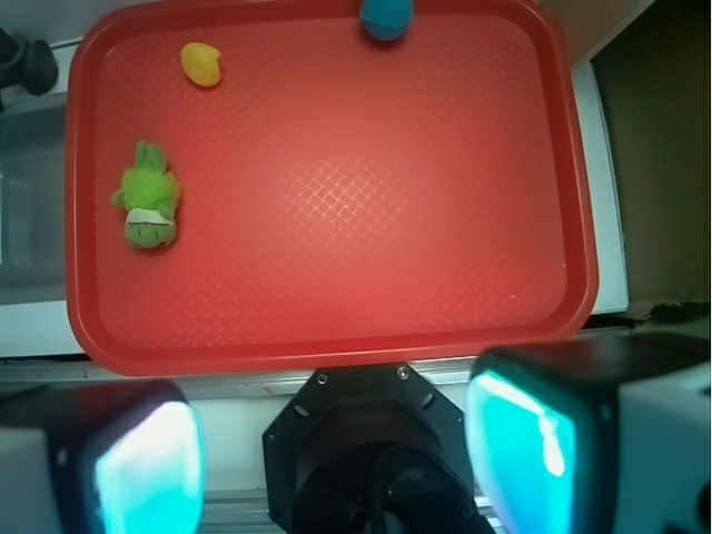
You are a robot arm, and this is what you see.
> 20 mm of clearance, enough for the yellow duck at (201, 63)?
no
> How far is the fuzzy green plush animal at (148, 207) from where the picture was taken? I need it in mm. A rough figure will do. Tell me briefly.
255 mm from the camera.
